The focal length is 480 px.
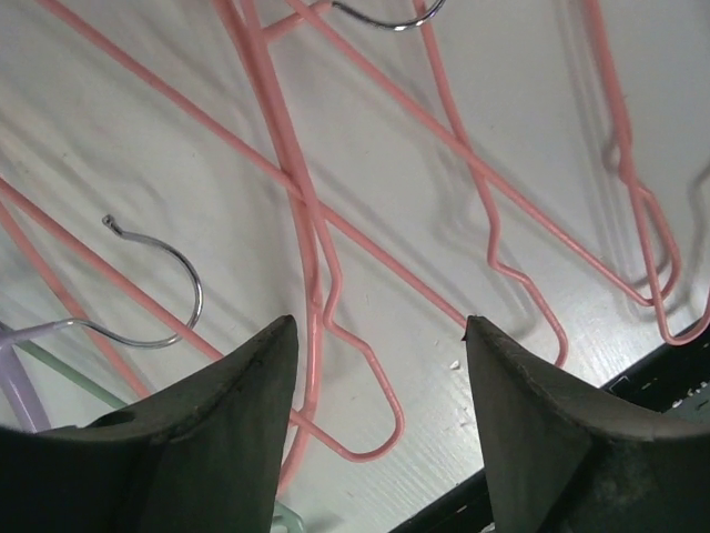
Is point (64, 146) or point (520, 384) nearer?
point (520, 384)

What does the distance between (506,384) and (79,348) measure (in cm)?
20.1

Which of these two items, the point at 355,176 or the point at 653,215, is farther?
the point at 653,215

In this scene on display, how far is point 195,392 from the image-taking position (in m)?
0.09

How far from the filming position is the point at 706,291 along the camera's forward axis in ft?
0.83

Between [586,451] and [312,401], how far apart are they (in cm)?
19.8

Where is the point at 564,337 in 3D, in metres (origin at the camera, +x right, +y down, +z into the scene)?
(0.112, 0.038, 0.248)

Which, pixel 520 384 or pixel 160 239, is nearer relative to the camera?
pixel 520 384

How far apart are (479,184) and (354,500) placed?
0.19 m

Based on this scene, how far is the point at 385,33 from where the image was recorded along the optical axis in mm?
193

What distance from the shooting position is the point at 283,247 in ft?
0.71

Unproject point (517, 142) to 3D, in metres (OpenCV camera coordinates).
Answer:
(0.074, -0.057, 0.213)

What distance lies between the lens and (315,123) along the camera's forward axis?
0.20 meters

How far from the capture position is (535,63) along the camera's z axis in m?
0.20

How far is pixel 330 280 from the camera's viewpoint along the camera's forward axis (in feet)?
0.74

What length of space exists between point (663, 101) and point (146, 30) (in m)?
0.23

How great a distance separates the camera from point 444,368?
248 millimetres

